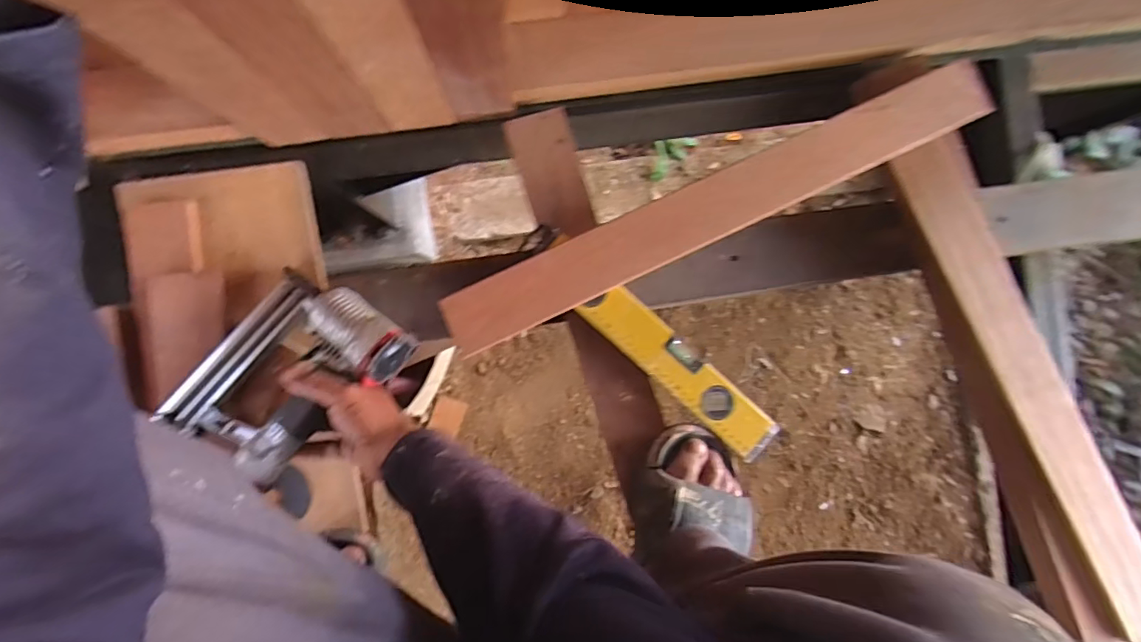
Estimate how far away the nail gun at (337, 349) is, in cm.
54.1
